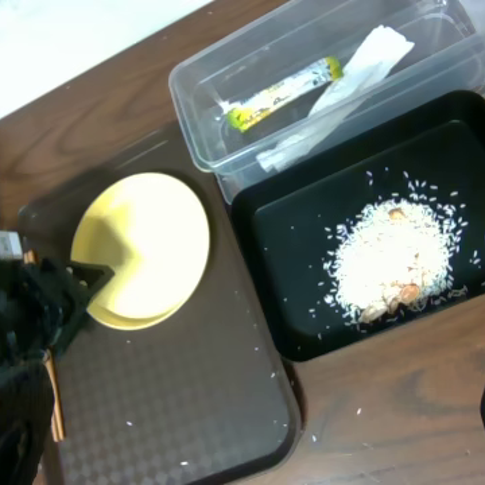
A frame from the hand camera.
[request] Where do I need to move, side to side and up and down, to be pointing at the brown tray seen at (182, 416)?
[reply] 8.5 cm to the left and 28.9 cm down.
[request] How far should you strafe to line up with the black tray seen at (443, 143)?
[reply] For the black tray seen at (443, 143): 18.4 cm to the right.
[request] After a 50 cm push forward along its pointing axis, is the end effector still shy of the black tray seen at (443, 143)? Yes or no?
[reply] no
